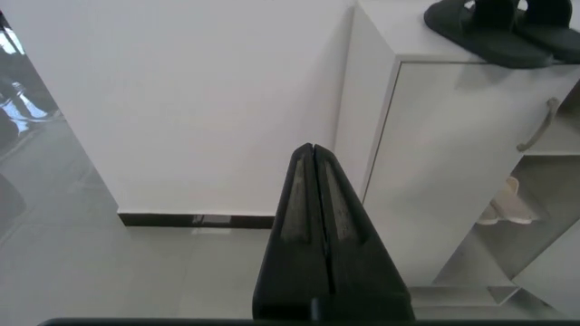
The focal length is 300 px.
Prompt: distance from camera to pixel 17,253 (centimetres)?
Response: It's 109.9 cm away.

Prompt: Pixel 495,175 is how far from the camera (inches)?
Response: Its depth is about 22.0 in.

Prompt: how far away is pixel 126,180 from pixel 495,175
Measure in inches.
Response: Estimated: 41.8 in.

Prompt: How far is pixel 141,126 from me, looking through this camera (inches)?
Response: I'd say 33.9 in.

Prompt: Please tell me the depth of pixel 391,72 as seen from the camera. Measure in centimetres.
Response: About 41.7 cm.

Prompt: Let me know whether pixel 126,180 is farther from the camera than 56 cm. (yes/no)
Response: Yes.

